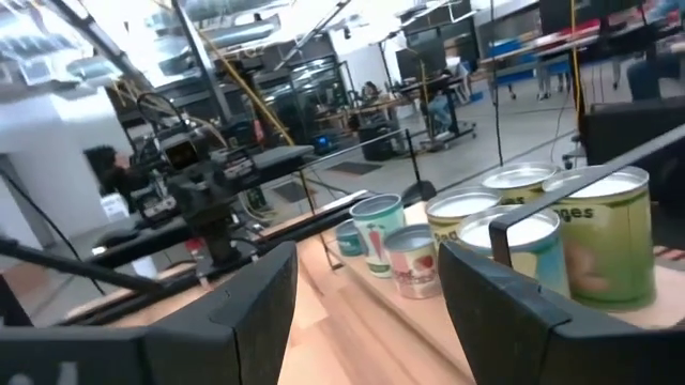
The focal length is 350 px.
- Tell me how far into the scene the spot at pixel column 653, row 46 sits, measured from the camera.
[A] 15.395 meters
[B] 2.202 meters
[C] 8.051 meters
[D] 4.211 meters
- [B]
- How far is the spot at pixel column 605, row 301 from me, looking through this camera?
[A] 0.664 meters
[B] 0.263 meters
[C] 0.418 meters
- [B]
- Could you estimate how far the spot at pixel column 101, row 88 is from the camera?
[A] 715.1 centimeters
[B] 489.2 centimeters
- [B]
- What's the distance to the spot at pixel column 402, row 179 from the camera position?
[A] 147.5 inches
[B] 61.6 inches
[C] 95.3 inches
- [A]
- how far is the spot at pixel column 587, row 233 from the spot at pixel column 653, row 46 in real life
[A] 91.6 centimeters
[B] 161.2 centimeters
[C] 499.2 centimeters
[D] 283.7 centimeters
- [D]
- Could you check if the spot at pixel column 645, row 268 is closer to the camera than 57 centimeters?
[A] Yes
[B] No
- [A]
